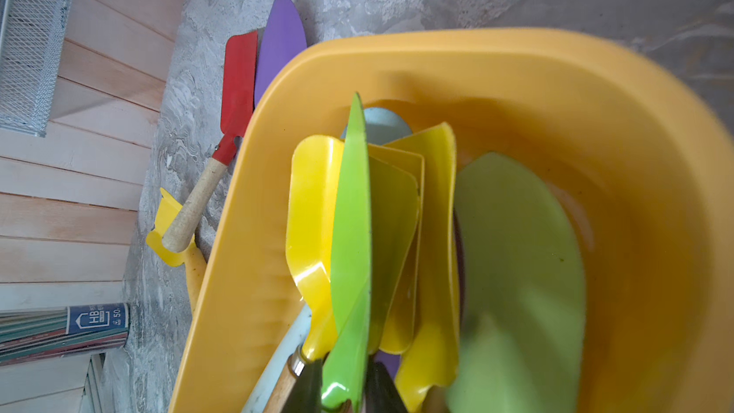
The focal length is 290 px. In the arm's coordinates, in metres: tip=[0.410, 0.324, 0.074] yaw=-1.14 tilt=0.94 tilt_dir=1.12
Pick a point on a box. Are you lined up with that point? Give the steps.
Box: at (535, 54)
Where the gripper would land, going straight down: (433, 346)
Error right in the image ≈ 0.061 m
Error up in the image ≈ 0.076 m
Image right, in the arm's axes = (cos(yaw), sin(yaw)) = (cos(-1.14), sin(-1.14)) = (0.418, -0.909)
Image up, in the arm's axes = (-sin(yaw), cos(yaw)) = (0.909, 0.418)
Move = error right × image right + error up × image up = 0.061 × (0.418, -0.909) + 0.076 × (0.909, 0.418) = (0.095, -0.024) m
New position = tip + move = (0.410, 0.324) + (0.095, -0.024) = (0.505, 0.300) m
Distance to move = √(0.095² + (-0.024)²) = 0.098 m
Lined up (within 0.02 m)? 0.098 ≥ 0.02, so no
